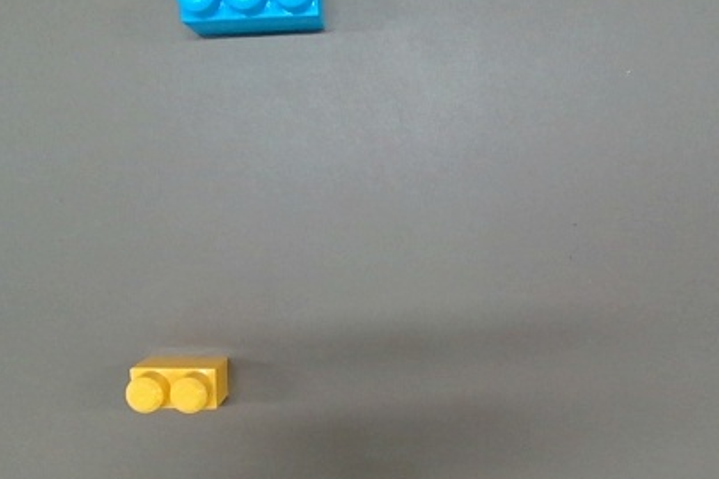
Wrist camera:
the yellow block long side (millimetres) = 67
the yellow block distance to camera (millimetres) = 481
